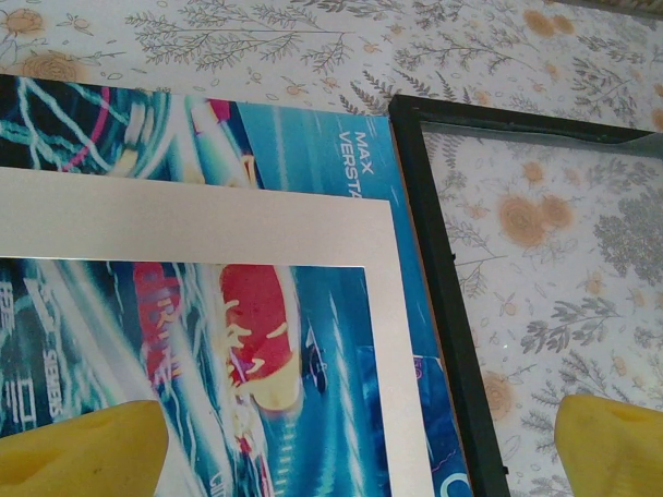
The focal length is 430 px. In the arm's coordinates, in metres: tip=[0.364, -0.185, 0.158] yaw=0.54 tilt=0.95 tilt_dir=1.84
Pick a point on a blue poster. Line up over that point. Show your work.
Blue poster: pixel (71, 128)
Spot straight below the gripper: (263, 443)
Error right in the image ≈ -0.122 m
Error up in the image ≈ 0.163 m
Image right, in the arm's axes = (cos(yaw), sin(yaw)) = (cos(0.54), sin(0.54)) = (0.858, 0.514)
Image up, in the arm's axes = (-sin(yaw), cos(yaw)) = (-0.514, 0.858)
Move = error right · image right + error up · image up = -0.122 · (0.858, 0.514) + 0.163 · (-0.514, 0.858) = (-0.188, 0.077) m
Target = tip + move = (0.364, -0.185) + (-0.188, 0.077) = (0.176, -0.108) m
Length of the move = √((-0.188)² + 0.077²) = 0.203 m
Lined up before the move (within 0.02 m)? 0.203 ≥ 0.02, so no
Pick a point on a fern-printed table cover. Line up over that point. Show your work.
Fern-printed table cover: pixel (606, 331)
Spot straight below the gripper: (263, 443)
Error right in the image ≈ 0.253 m
Error up in the image ≈ 0.080 m
Image right, in the arm's axes = (cos(yaw), sin(yaw)) = (cos(0.54), sin(0.54)) = (0.858, 0.514)
Image up, in the arm's axes = (-sin(yaw), cos(yaw)) = (-0.514, 0.858)
Move = error right · image right + error up · image up = 0.253 · (0.858, 0.514) + 0.080 · (-0.514, 0.858) = (0.176, 0.199) m
Target = tip + move = (0.364, -0.185) + (0.176, 0.199) = (0.540, 0.014) m
Length of the move = √(0.176² + 0.199²) = 0.266 m
Lined up before the move (within 0.02 m)? 0.266 ≥ 0.02, so no
